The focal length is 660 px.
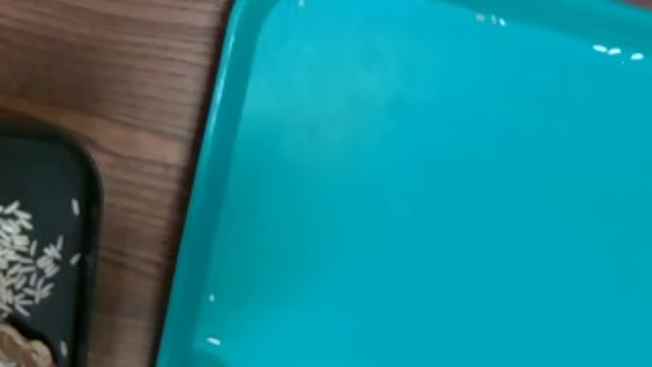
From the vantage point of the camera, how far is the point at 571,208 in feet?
1.026

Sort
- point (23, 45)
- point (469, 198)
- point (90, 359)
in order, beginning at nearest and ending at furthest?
point (23, 45) < point (90, 359) < point (469, 198)

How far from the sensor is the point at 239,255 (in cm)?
27.9

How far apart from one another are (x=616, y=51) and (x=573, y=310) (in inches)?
4.79

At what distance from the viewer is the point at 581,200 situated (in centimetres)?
31.3

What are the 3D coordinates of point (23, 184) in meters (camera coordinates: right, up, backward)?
(-0.119, 0.000, -0.254)

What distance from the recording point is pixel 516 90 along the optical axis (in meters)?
0.299

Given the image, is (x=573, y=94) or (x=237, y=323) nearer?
(x=237, y=323)

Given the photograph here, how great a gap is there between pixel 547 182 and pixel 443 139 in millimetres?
55

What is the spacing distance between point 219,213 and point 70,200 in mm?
60

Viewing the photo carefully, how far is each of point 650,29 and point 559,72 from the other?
4.3 centimetres

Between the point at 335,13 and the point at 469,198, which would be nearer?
the point at 335,13

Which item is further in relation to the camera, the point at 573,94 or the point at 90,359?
the point at 573,94

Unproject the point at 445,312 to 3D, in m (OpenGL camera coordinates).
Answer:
(0.054, -0.059, -0.305)

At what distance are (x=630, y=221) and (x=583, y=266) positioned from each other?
0.102ft

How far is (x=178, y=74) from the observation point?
26.7 cm

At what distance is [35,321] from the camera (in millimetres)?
263

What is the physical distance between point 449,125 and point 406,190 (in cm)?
3.4

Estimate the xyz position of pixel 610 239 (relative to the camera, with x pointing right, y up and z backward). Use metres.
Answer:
(0.134, -0.026, -0.319)

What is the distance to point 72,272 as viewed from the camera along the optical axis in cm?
26.4

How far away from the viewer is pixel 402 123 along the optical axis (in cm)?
28.9

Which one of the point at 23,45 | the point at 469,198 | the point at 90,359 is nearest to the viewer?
the point at 23,45

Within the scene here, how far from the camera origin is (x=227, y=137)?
268 millimetres
